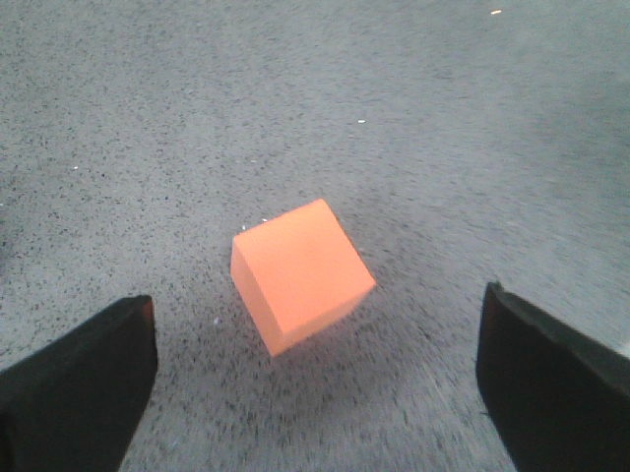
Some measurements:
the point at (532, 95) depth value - 17 inches
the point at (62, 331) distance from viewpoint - 11 inches
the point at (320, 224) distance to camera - 11 inches
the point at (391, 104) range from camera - 16 inches
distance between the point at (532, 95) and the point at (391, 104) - 5 inches
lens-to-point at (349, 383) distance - 12 inches
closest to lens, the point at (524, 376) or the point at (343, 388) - the point at (524, 376)
